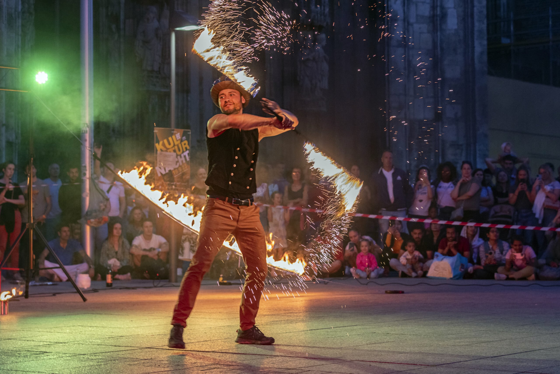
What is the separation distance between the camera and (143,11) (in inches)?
807

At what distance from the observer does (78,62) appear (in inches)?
821

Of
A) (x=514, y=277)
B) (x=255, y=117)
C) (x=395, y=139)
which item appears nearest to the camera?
(x=255, y=117)

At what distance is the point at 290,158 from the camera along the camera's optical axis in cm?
2311

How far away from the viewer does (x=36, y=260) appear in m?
13.6

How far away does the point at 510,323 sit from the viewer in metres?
7.43

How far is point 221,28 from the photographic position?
40.0 ft

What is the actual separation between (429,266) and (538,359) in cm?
961

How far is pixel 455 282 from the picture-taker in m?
13.8

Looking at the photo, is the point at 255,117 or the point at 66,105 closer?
the point at 255,117

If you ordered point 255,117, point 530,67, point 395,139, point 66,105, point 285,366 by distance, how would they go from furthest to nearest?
point 530,67 > point 395,139 > point 66,105 > point 255,117 > point 285,366

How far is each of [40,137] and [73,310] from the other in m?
12.3

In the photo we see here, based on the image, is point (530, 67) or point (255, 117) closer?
point (255, 117)

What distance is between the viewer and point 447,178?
49.8 feet

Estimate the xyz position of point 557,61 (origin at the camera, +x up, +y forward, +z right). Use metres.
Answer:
(4.88, 31.08, 10.80)

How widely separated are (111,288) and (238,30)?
35.7 ft

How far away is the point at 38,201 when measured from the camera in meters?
15.0

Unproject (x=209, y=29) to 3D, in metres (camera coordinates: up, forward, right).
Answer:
(2.12, 10.80, -0.96)

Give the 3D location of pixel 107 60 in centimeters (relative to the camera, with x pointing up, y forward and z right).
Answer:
(323, 2039, -440)

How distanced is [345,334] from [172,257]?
27.4 feet

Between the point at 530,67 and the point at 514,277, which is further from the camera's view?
the point at 530,67

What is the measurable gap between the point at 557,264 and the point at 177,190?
6990 millimetres

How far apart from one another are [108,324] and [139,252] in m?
7.43
